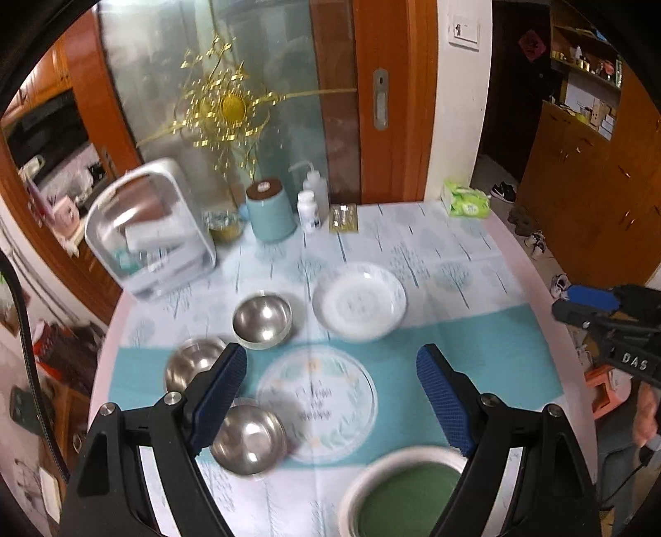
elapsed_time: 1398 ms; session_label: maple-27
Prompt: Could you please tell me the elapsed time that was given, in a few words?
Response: 1398 ms

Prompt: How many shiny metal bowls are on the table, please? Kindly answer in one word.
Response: Three

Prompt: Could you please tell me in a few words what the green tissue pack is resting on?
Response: The covered table

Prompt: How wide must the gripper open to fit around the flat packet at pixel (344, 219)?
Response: 0.075 m

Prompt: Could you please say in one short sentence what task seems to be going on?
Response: Grippers are being used to handle or arrange dishes on a table.

